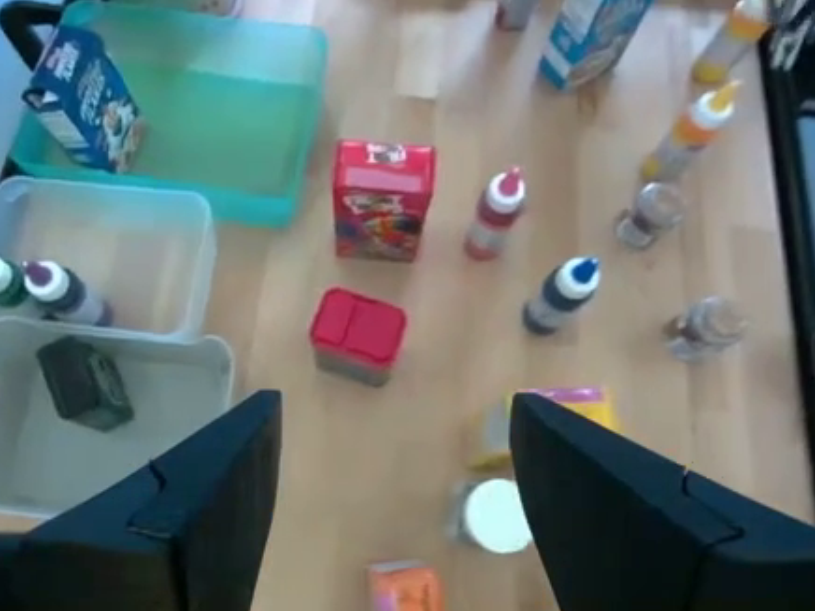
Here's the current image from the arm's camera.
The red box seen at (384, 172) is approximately 0.07 metres in width.
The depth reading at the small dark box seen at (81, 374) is 0.44 metres.
